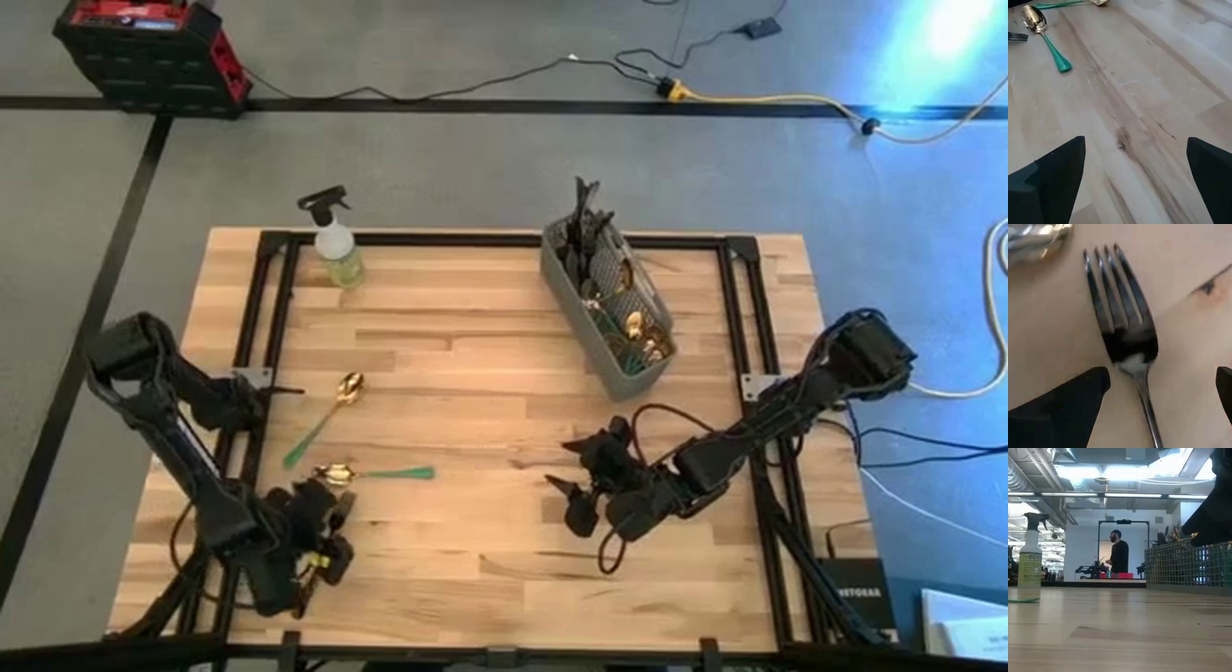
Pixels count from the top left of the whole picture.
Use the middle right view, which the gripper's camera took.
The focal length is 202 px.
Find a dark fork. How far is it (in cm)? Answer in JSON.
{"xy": [1124, 330], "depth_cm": 9.0}
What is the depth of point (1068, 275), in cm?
9.0
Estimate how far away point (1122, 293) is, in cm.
9.0
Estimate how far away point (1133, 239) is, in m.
0.092
